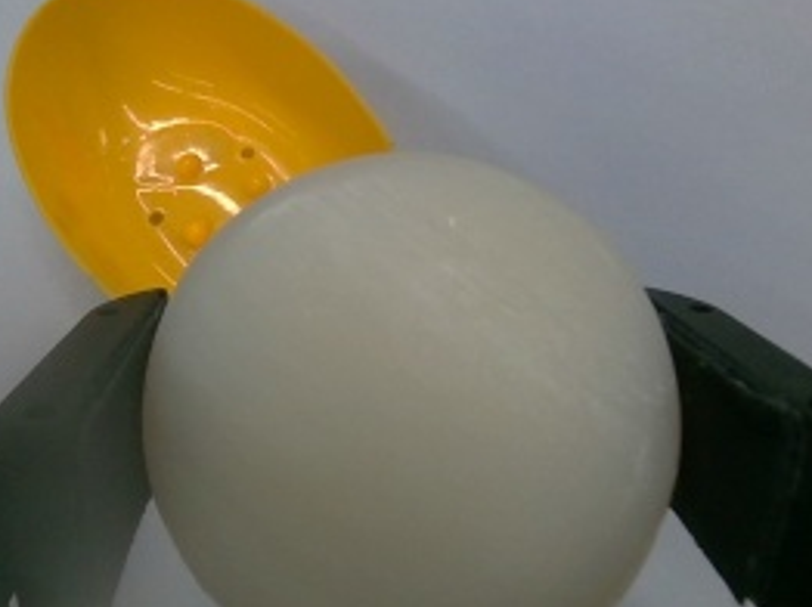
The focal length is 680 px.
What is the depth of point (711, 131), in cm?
21.0
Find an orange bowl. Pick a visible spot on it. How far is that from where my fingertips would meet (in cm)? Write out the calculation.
Where the fingertips would meet: at (389, 329), depth ≈ 11.2 cm
Orange bowl: at (159, 153), depth ≈ 18.9 cm
Forward = object depth - fingertip depth = 18.9 - 11.2 = 7.7 cm
Right of the fingertips ≈ -5.8 cm
Down from the fingertips ≈ -4.5 cm
Total distance = sqrt(forward^2 + right^2 + down^2) = sqrt(7.7^2 + (-5.8)^2 + (-4.5)^2) = 10.6 cm
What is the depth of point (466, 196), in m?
0.08
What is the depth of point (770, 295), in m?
0.19
